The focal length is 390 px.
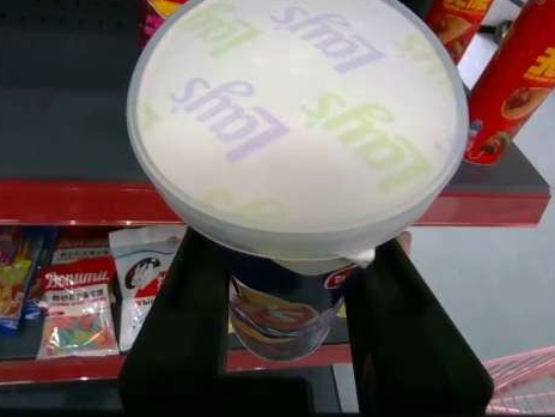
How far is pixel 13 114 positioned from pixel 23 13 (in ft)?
0.680

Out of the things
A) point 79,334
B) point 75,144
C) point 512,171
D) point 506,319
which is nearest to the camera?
point 75,144

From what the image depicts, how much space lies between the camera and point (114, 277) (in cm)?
68.8

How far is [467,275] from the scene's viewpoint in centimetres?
155.5

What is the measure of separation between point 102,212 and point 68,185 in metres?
0.036

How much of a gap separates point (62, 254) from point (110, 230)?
9.7 cm

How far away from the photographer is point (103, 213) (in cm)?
34.4

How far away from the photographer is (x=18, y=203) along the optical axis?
324 mm

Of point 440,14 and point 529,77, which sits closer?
point 529,77

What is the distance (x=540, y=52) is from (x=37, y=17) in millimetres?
578

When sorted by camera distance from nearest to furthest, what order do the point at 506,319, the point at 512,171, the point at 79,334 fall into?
the point at 512,171 → the point at 79,334 → the point at 506,319

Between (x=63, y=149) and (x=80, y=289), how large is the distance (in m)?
0.389

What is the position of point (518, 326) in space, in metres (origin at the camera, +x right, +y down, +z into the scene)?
(0.850, 0.418, 1.461)

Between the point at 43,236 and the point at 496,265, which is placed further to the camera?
the point at 496,265

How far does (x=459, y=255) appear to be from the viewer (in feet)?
5.291

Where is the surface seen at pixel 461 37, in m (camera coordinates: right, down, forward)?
(0.231, -0.216, 0.516)

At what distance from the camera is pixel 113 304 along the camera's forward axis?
2.208 feet

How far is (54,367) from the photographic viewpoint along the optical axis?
623 mm

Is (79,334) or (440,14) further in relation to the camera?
(79,334)

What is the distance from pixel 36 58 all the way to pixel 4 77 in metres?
0.053

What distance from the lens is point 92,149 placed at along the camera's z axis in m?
0.363

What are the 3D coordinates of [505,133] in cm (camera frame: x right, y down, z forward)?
(23.8, -7.9, 43.2)

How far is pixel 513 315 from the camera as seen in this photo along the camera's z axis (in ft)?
4.858
